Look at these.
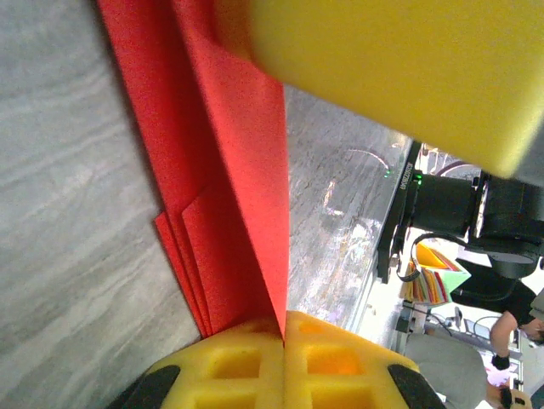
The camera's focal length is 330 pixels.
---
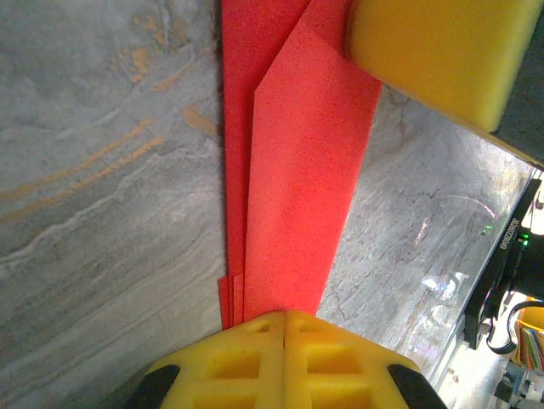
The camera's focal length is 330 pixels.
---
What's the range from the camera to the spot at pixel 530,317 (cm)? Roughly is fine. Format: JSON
{"value_cm": 60}
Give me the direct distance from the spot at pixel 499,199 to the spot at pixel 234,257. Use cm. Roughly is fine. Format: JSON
{"value_cm": 28}
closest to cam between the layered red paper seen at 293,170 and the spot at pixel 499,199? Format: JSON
{"value": "layered red paper seen at 293,170"}
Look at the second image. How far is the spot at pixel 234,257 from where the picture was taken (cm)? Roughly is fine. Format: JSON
{"value_cm": 8}
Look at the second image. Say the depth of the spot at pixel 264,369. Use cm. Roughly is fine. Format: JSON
{"value_cm": 6}
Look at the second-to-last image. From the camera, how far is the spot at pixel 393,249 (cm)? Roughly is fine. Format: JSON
{"value_cm": 33}
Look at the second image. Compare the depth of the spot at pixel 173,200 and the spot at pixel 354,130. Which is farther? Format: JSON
{"value": "spot at pixel 354,130"}
